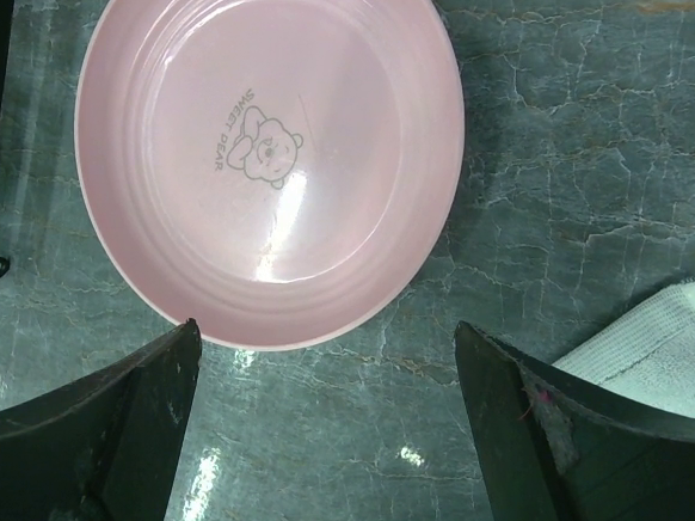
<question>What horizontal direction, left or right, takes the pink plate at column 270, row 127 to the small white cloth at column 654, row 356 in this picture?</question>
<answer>right</answer>
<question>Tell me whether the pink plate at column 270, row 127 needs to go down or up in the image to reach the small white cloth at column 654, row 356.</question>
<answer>down</answer>
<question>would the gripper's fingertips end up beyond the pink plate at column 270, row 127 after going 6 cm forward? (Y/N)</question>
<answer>N</answer>
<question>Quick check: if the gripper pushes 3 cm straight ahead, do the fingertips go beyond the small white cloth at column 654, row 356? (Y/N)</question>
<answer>Y</answer>
